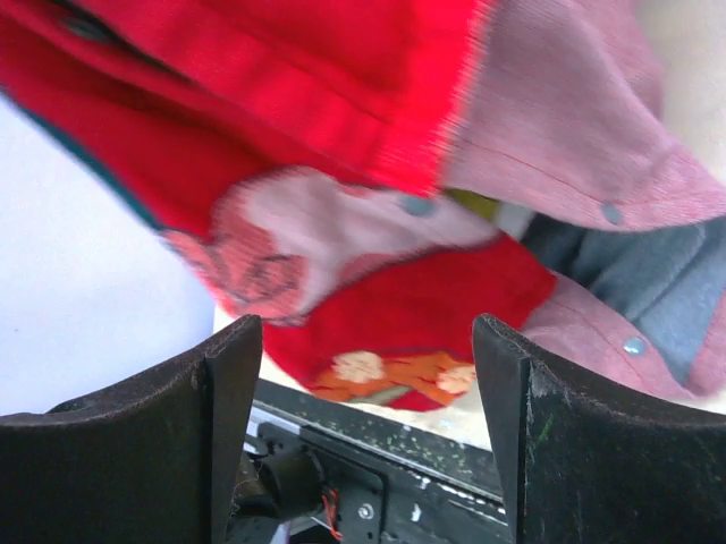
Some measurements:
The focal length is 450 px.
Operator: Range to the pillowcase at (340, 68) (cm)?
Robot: about 13.6 centimetres
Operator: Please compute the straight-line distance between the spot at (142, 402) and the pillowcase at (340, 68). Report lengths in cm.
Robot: about 10.8 centimetres
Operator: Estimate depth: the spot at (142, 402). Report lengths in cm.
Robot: about 7.7 centimetres
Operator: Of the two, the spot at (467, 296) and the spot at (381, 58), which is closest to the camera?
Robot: the spot at (381, 58)
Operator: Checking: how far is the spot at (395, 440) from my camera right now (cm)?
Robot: about 41.2 centimetres
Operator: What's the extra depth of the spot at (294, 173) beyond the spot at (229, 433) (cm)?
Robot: about 7.1 centimetres
